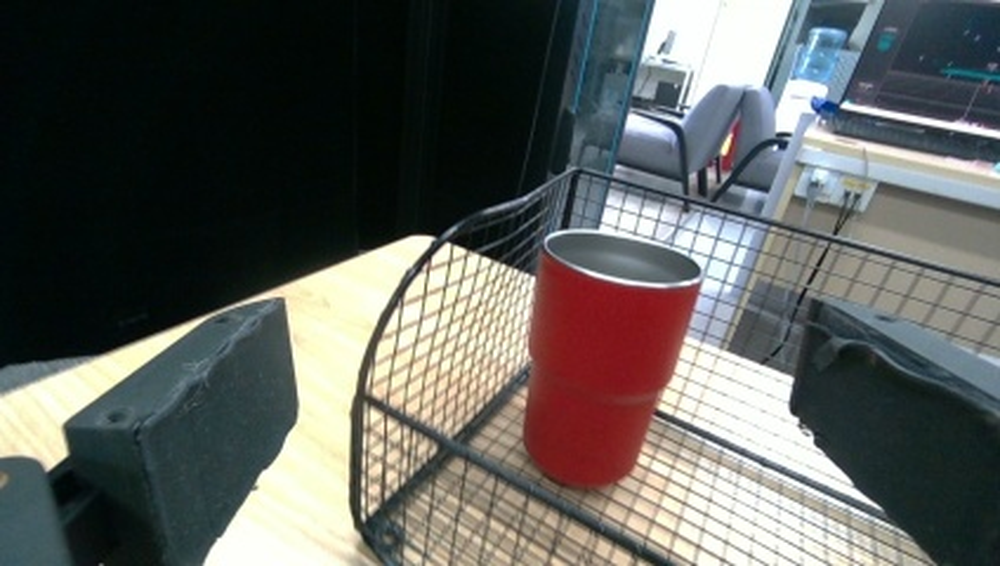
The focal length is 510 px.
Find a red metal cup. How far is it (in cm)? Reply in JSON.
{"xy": [607, 354], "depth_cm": 24.8}
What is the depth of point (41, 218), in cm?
86.2
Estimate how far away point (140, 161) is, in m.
0.95
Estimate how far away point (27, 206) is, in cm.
84.0
